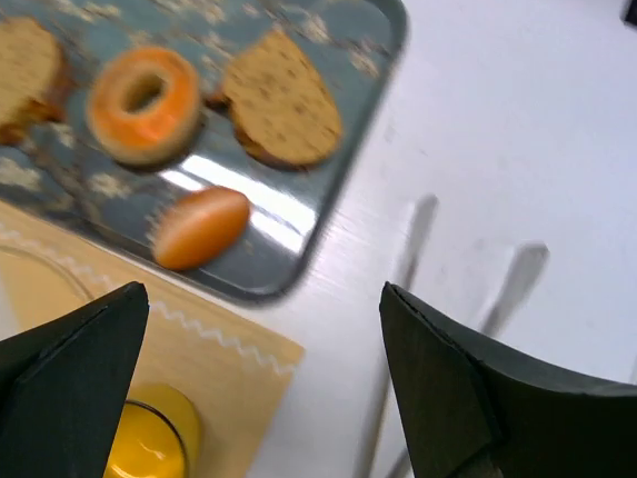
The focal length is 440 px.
In the pointing direction, the distance still to close between the jaws and the floral tray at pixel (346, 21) is 12.7 inches.
From the fingertips, the distance to the bread at pixel (0, 80) comes to 13.2 inches.
The straight-line distance between the gripper tips and the donut at pixel (143, 106) is 10.1 inches.
The off-center distance of the floral tray from the gripper centerline is 2.5 inches to the right.
